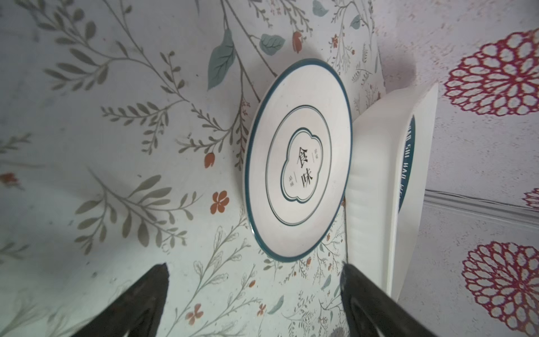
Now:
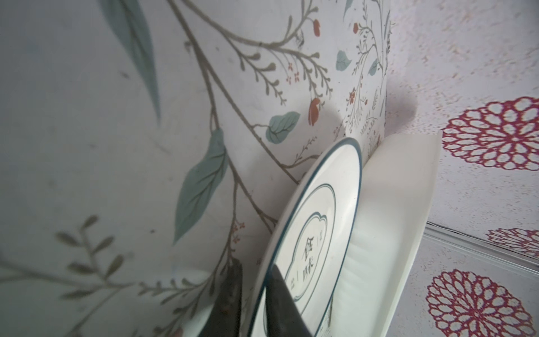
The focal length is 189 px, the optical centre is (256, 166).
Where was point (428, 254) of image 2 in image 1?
[460, 229]
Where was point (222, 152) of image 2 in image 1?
[231, 45]
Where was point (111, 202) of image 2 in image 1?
[178, 50]
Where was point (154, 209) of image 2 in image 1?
[197, 63]
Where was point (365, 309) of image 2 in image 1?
[374, 241]
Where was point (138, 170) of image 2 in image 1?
[189, 38]
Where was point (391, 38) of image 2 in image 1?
[375, 1]
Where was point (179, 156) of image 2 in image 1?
[208, 38]
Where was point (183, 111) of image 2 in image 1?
[209, 13]
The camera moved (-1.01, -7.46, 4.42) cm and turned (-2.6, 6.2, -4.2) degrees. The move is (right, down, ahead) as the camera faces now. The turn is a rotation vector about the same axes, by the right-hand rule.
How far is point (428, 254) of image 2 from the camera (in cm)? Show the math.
In image 1: (460, 229)
Lens distortion: small, but non-square pixels can throw off triangulation
Depth ≈ 62.9 cm
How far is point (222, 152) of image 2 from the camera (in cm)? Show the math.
In image 1: (231, 45)
Lens distortion: small, but non-square pixels can throw off triangulation
Depth ≈ 7.0 cm
